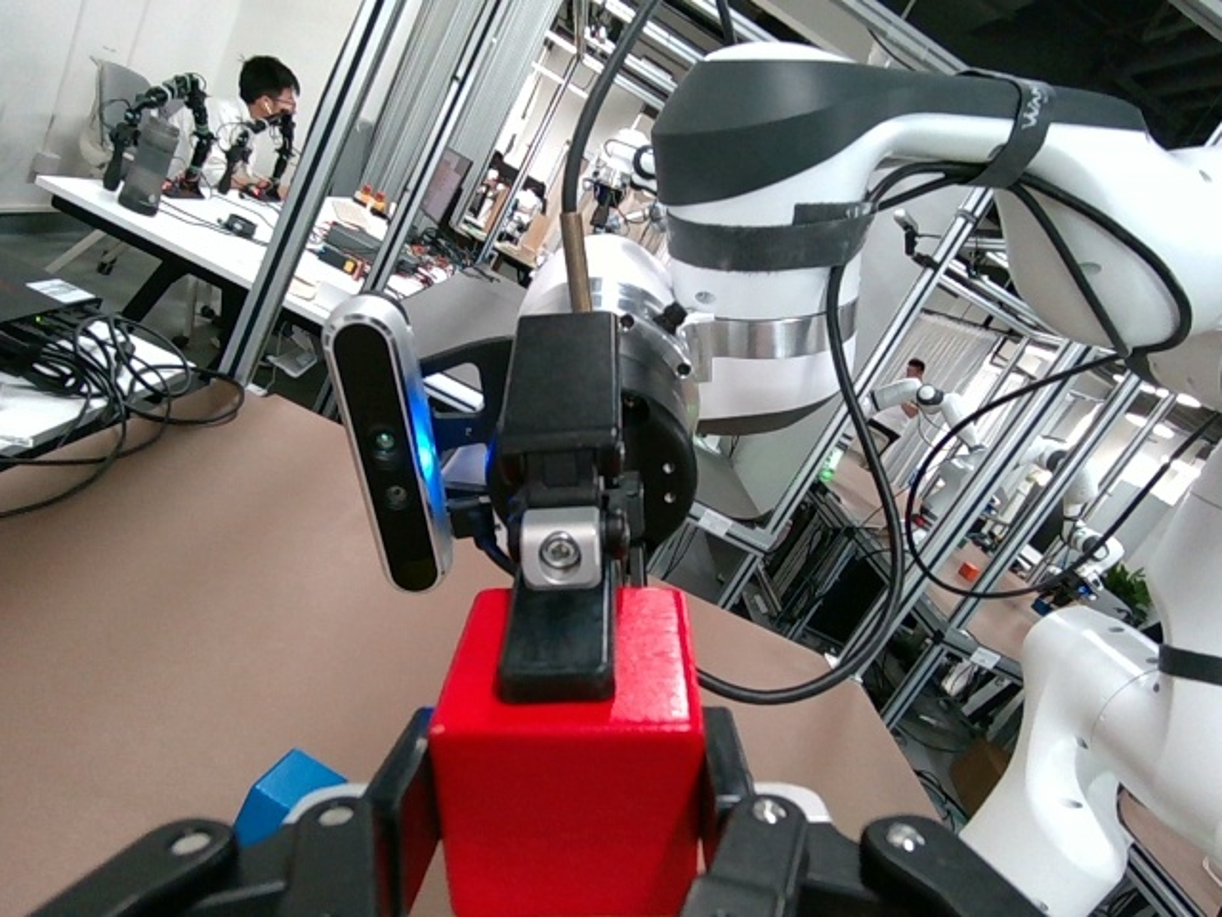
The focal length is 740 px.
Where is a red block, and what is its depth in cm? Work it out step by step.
Location: (569, 812)
Opposite edges: (432, 754), (703, 751)
Span in pixels = √((703 - 432)² + (754 - 751)²) = 271 px
True span ≈ 4.7 cm
Distance from the camera = focal length · true span / span in pixels = 740 · 4.7 / 271 = 12.8 cm
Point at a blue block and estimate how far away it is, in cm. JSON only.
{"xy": [298, 774], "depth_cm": 51.9}
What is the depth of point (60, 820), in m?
0.46
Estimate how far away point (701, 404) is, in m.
0.37
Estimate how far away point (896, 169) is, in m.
0.33
